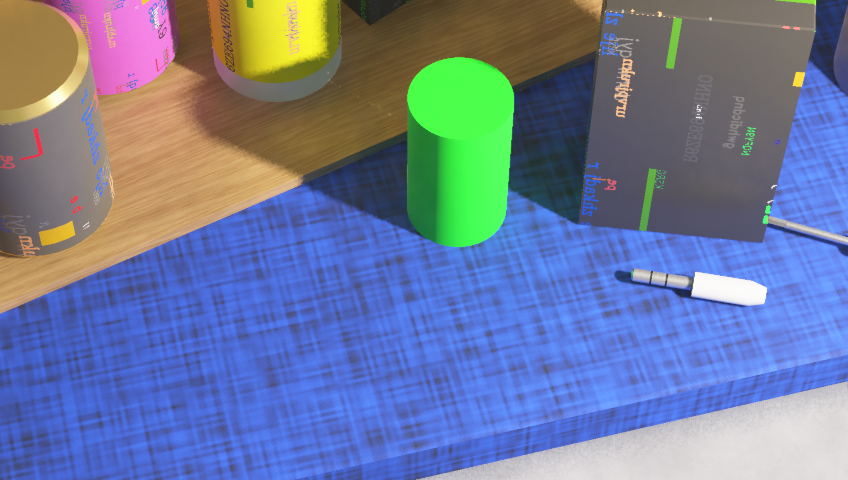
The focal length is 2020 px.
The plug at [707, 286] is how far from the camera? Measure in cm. approximately 96.5 cm
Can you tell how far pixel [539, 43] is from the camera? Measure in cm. approximately 106.0 cm
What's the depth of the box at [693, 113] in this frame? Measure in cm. approximately 92.0 cm
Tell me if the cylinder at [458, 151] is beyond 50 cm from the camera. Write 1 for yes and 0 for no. 1
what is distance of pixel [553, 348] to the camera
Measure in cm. approximately 95.7 cm
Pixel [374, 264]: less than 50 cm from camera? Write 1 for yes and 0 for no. 0
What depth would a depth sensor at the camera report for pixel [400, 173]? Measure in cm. approximately 101.7 cm
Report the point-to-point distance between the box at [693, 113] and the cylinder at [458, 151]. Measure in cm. approximately 10.9 cm
